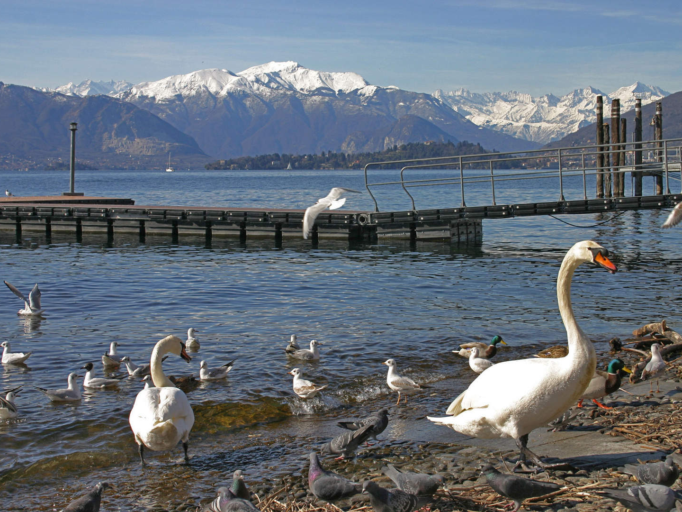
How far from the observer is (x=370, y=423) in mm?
6808

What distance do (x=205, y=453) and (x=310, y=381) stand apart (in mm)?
2506

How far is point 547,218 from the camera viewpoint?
4277 centimetres

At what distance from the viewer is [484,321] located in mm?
14372

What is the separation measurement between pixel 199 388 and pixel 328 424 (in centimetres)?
266

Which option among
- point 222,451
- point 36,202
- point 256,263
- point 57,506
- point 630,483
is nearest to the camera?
point 630,483

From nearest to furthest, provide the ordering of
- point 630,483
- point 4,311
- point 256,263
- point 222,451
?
point 630,483, point 222,451, point 4,311, point 256,263

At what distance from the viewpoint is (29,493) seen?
6772 mm

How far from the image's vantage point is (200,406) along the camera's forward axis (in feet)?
30.1

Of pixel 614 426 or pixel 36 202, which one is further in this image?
pixel 36 202

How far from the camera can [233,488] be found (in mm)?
5495

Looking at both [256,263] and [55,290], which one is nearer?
[55,290]

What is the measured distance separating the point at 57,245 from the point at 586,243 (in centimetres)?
2748

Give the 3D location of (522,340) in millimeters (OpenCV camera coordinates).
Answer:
(3742, 1732, 12652)

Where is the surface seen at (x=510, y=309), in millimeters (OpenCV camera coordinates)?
(4318, 1356, 15619)

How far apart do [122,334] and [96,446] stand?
5.96 m

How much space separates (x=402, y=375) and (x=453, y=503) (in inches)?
193

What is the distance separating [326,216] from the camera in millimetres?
28487

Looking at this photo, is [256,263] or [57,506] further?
[256,263]

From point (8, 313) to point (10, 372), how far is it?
535 cm

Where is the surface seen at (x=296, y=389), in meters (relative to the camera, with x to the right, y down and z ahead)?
(-0.68, 2.04, 9.38)

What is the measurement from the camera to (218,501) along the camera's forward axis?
210 inches

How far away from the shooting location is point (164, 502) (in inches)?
247
